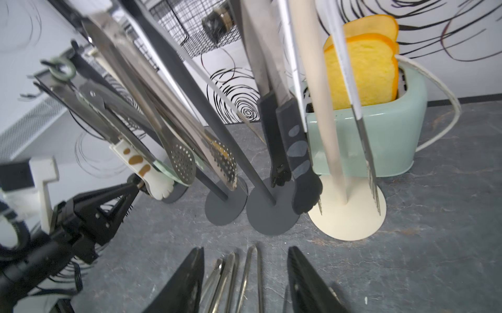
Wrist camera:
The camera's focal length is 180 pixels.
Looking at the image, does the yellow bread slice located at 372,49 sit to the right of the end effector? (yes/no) yes
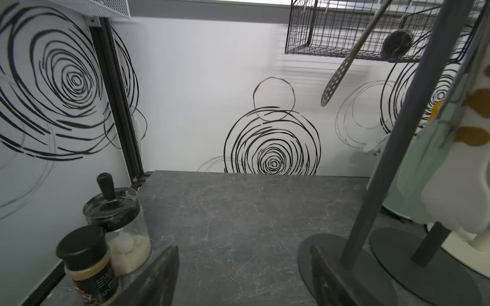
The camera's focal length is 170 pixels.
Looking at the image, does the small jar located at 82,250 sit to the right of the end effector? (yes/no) no
